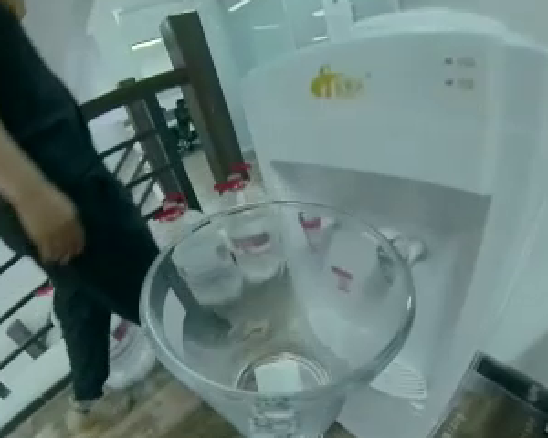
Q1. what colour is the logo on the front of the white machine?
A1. Yellow, with some orange

Q2. Please identify which of the spot at pixel (x=289, y=192) and the dispenser near (x=391, y=112) is nearest the camera.
A2. The dispenser near (x=391, y=112), it seems.

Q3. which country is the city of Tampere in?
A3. Tampere is in Finland.

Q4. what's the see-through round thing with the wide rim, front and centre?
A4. A clear bowl-like container

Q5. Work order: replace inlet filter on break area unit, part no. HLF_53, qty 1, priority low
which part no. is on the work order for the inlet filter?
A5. The part number is HLF_53.

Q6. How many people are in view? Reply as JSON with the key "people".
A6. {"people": 1}

